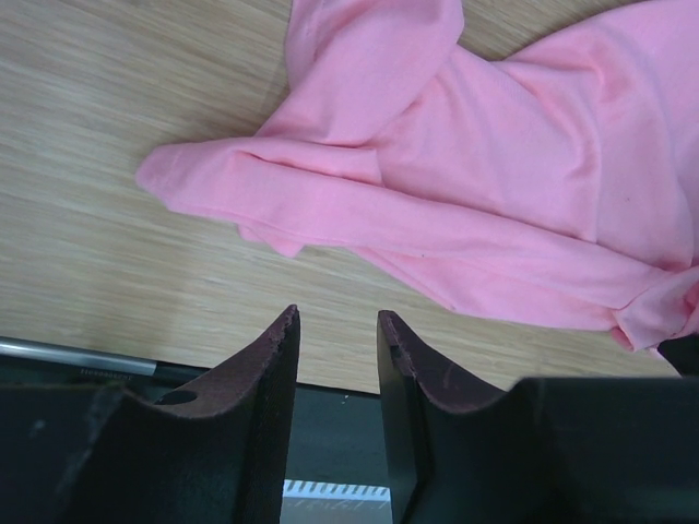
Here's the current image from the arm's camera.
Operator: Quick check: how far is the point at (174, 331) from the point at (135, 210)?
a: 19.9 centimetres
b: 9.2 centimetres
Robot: b: 9.2 centimetres
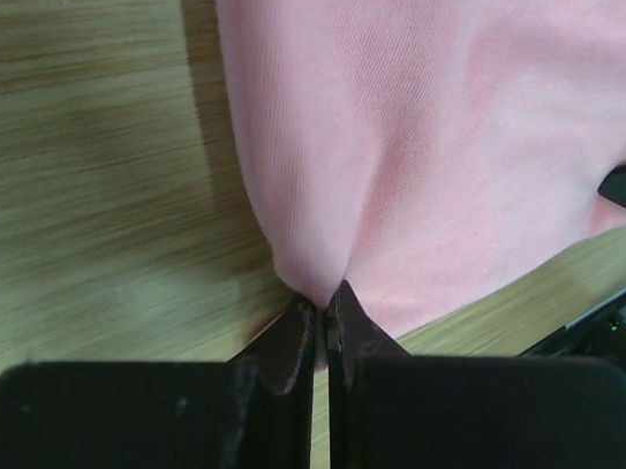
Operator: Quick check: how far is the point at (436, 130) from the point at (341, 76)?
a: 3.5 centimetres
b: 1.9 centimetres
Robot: a: 3.5 centimetres
